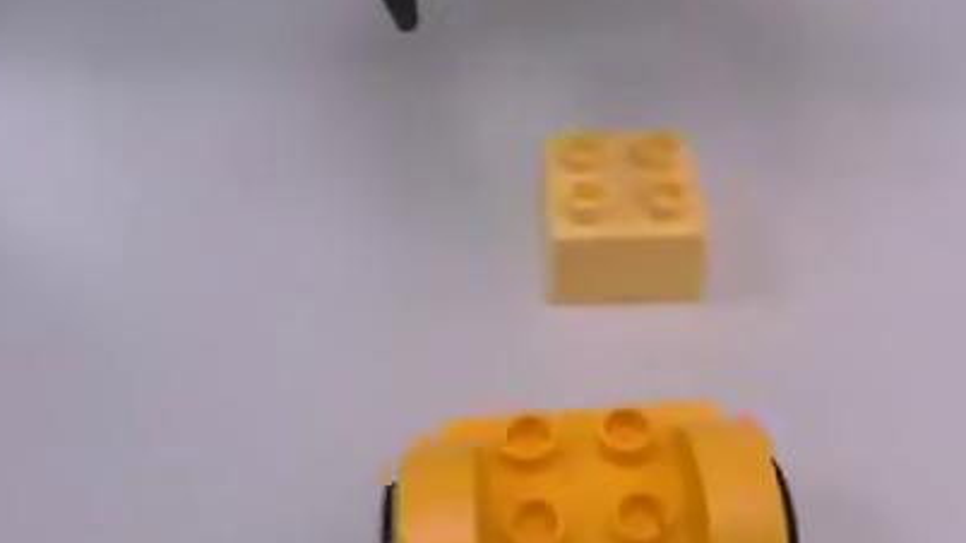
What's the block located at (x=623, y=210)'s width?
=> Roughly 3.3 cm
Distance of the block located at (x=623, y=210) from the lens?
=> Roughly 19.2 cm
